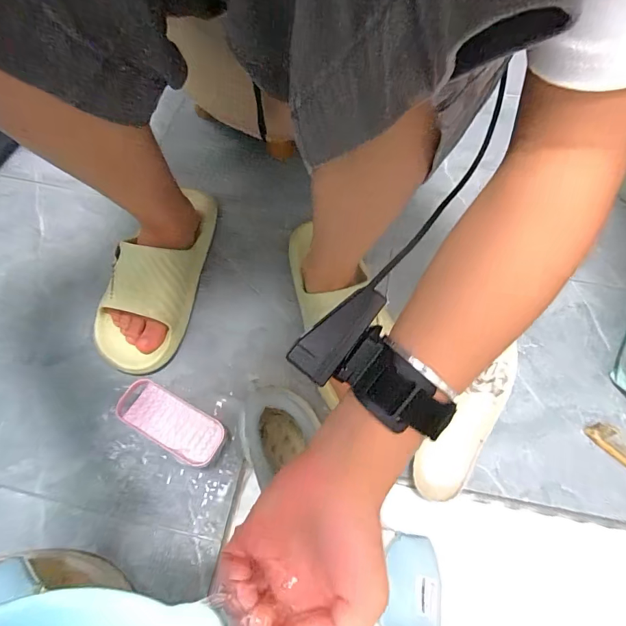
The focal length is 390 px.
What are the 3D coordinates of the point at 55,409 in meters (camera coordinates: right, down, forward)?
(-0.304, 0.114, 0.458)

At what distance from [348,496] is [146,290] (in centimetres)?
33.8

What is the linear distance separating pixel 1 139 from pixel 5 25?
0.573 m

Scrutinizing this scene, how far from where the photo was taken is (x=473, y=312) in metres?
0.208

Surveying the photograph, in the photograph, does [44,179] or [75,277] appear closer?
[75,277]

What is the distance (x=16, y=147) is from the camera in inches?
24.94

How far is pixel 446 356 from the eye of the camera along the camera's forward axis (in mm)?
211

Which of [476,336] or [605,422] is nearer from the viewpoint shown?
[476,336]

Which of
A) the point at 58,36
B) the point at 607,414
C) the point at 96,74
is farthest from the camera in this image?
the point at 607,414

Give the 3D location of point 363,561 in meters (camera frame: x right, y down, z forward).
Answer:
(0.026, 0.129, 0.201)

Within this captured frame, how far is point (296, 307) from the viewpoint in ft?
1.693

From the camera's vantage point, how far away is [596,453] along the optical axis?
1.430 feet

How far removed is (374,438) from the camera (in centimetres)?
21.8

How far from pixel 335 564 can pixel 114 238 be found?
1.728 ft

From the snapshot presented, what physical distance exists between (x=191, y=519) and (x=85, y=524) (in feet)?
0.347

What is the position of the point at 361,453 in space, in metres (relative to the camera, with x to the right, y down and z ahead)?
(0.027, 0.079, 0.218)

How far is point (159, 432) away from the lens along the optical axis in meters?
0.406

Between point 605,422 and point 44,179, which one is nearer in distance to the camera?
point 605,422

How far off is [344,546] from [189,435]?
246 mm

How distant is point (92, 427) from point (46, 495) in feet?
0.249

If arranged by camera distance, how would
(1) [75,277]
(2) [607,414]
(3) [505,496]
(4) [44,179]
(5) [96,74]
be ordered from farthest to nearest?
(4) [44,179] → (1) [75,277] → (2) [607,414] → (3) [505,496] → (5) [96,74]

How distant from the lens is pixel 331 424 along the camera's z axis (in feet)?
0.778

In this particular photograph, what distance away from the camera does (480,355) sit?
0.211 m
